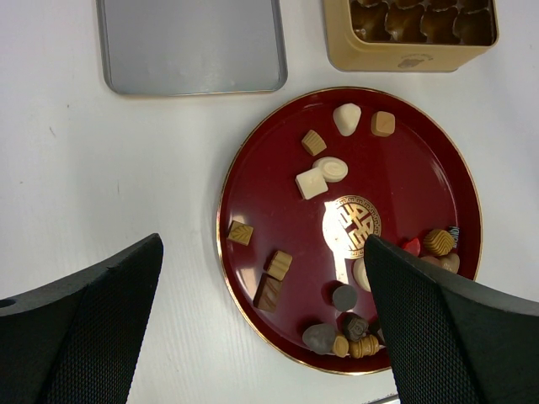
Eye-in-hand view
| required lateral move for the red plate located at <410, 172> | right |
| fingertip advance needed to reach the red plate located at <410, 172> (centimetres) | 19.2 |
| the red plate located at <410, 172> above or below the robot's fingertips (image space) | above |
